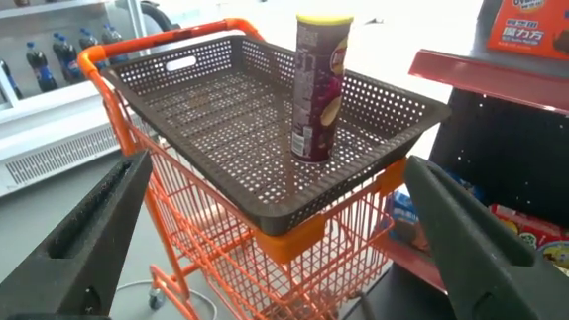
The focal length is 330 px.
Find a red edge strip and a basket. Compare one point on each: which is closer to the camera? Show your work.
Red edge strip: pixel (536, 90), depth ~ 41.4 cm
Basket: pixel (226, 99), depth ~ 66.9 cm
Comparison: 41.4 < 66.9
Closer to the camera: red edge strip
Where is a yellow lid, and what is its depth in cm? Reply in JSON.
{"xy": [341, 21], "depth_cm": 35.2}
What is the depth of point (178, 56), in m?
0.652
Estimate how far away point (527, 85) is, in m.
0.419
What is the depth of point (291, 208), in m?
0.334
